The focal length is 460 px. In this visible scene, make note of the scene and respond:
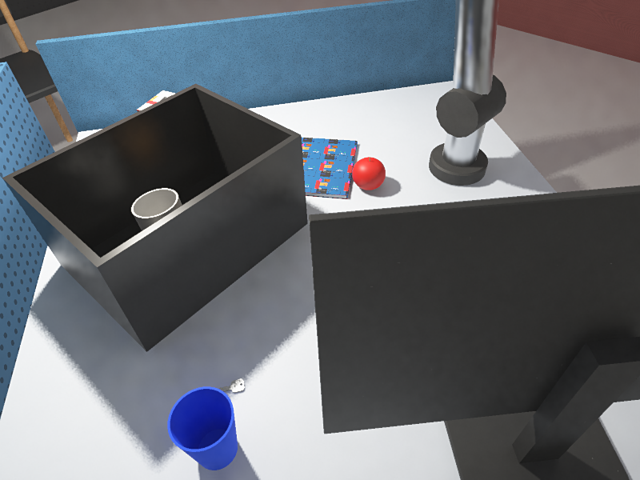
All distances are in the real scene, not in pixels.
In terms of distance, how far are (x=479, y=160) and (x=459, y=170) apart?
0.06 meters

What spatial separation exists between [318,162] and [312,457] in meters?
0.67

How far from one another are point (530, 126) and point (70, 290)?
2.19 m

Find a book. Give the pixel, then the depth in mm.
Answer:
(328, 166), 1093 mm

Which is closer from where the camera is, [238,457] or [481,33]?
[238,457]

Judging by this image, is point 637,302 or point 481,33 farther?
point 481,33

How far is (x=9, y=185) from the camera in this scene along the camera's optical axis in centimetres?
75.4

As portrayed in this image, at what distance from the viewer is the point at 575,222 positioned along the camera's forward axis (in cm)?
32.7

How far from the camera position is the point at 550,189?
1030 mm

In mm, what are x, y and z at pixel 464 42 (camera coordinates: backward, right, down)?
(-864, 269, -367)

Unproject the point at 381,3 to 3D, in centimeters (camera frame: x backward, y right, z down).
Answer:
(-120.6, 15.9, -61.5)

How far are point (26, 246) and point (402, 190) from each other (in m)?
0.86

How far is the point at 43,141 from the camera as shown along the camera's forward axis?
123.0 cm

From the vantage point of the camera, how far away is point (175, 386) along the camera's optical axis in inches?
28.93

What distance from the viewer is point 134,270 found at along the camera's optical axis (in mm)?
673

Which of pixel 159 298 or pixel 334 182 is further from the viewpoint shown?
pixel 334 182

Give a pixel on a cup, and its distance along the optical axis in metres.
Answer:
(205, 427), 0.667 metres

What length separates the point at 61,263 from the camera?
89.9 centimetres

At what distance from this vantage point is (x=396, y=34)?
4.161ft

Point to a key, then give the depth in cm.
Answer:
(234, 386), 72.7 cm
